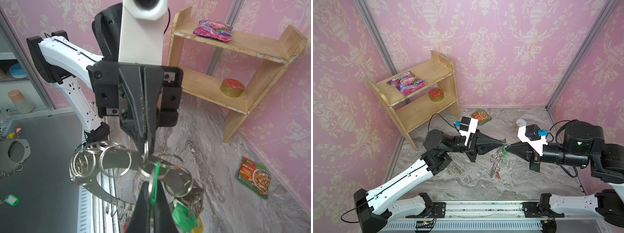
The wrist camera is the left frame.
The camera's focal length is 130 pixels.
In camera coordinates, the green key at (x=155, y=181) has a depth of 3.3 inches.
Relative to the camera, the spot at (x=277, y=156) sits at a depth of 25.2 inches.
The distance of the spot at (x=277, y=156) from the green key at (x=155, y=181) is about 31.9 inches.
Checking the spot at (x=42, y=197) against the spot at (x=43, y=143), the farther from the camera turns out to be the spot at (x=43, y=143).
